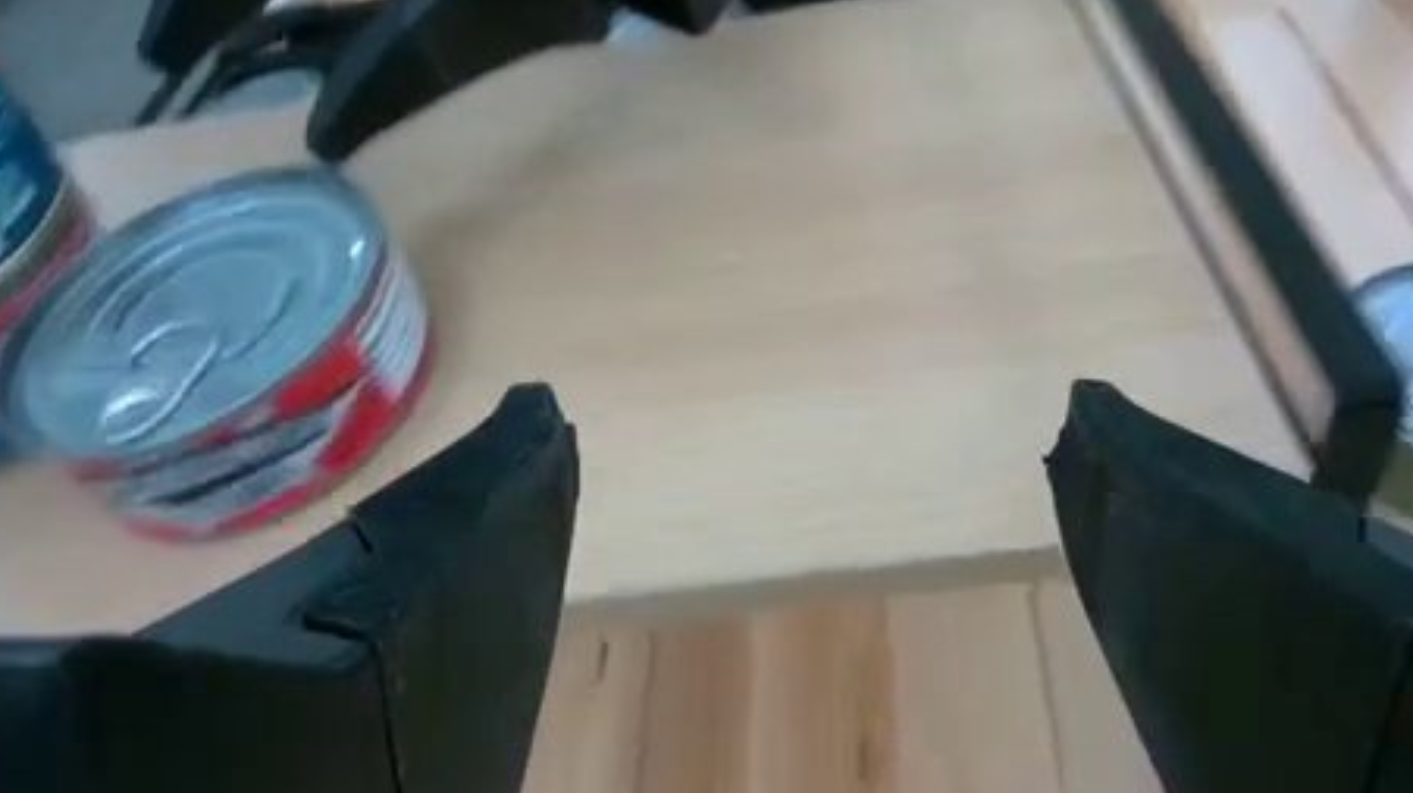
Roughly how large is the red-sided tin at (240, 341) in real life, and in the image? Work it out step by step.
Physical size ≈ 7.7 cm
Edges: (97, 485), (372, 210)
Size in pixels = √((372 − 97)² + (485 − 210)²) = 389 px
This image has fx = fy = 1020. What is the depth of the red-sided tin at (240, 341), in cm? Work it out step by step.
Depth = focal length × physical size ÷ size in pixels = 1020 × 7.7 ÷ 389 = 20.2 cm
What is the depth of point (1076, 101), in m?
0.262
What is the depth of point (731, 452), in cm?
20.5
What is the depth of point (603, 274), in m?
0.253
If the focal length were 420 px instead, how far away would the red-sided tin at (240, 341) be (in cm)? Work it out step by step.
Depth = focal length × physical size ÷ size in pixels = 420 × 7.7 ÷ 389 = 8.3 cm
